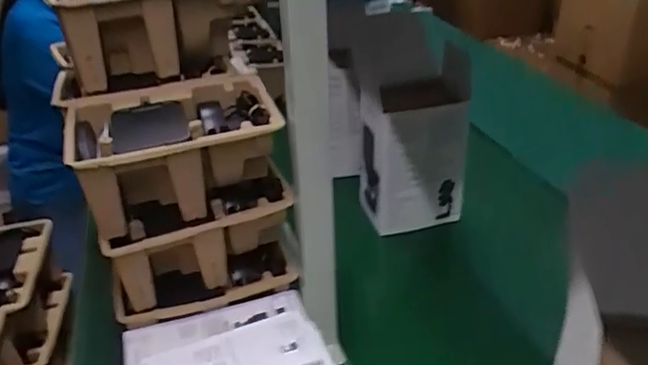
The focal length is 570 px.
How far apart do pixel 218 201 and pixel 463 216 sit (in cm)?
48.9

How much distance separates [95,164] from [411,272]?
0.608m

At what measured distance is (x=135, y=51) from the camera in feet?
2.436

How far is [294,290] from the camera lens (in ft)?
2.447

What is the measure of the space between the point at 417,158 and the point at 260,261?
0.999 feet

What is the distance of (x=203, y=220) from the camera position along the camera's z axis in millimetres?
650

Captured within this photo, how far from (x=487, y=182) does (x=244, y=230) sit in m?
0.473

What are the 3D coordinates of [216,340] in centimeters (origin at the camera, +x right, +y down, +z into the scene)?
(-11.7, 17.1, 62.5)

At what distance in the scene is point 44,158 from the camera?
133.4 centimetres

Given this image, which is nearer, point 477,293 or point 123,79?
point 123,79

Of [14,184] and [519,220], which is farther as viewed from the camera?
[14,184]

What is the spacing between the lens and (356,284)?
3.449 feet

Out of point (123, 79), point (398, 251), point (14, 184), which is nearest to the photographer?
point (123, 79)

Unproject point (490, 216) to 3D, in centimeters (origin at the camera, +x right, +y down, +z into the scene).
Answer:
(28.6, 5.9, 98.3)

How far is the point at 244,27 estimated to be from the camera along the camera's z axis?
6.232ft

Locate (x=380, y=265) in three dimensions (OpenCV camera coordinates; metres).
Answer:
(0.101, 0.147, 1.018)

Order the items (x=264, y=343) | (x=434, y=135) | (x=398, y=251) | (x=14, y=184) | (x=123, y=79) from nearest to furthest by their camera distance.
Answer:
(x=264, y=343) → (x=123, y=79) → (x=434, y=135) → (x=398, y=251) → (x=14, y=184)

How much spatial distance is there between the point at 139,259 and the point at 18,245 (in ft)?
1.509

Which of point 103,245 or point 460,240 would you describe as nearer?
point 103,245

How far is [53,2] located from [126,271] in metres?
0.331

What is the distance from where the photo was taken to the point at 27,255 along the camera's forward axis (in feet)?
3.177

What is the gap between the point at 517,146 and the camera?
97.1 cm

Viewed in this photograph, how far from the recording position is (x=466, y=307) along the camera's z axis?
1.047 m
